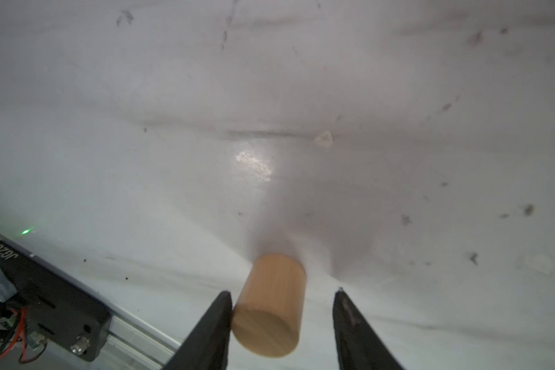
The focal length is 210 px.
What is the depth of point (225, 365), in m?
0.09
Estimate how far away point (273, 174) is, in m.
0.09
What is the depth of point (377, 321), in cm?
11.1
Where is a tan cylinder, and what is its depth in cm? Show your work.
Location: (266, 323)
Endpoints: (237, 300), (302, 309)
Apparent span = √((302 - 237)² + (309 - 300)²) = 66 px
Actual span ≈ 2.7 cm
Depth = focal length · actual span / apparent span = 210 · 2.7 / 66 = 8.6 cm
